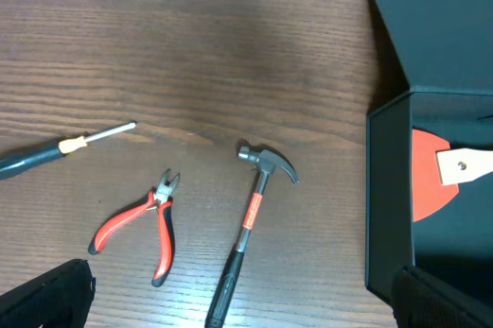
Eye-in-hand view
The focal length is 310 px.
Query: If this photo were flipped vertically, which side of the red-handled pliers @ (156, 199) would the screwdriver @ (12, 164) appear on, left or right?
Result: Left.
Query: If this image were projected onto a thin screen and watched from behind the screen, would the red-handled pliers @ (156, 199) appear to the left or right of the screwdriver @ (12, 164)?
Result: Left.
